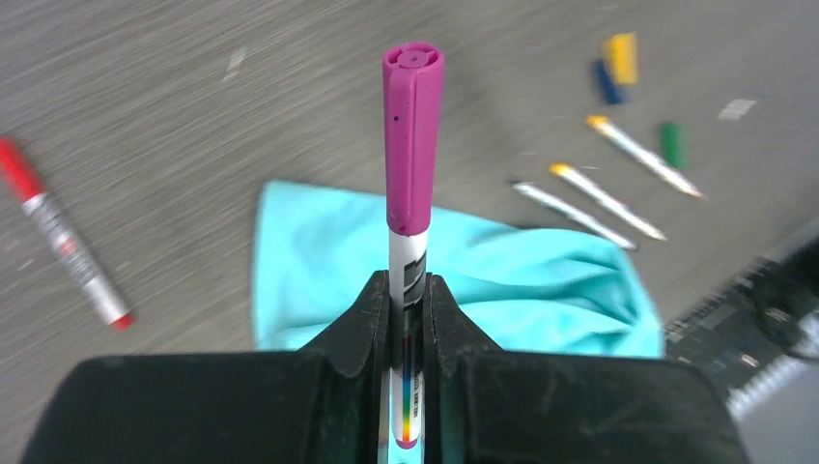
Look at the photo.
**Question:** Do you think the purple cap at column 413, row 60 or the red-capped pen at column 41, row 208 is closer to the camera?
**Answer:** The purple cap.

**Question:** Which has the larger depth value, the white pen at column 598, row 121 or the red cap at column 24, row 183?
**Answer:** The white pen.

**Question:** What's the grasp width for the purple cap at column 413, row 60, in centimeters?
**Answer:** 1.1 cm.

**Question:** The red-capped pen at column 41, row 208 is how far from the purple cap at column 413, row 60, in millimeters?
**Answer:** 300 mm.

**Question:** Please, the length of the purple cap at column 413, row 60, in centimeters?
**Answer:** 4.1 cm.

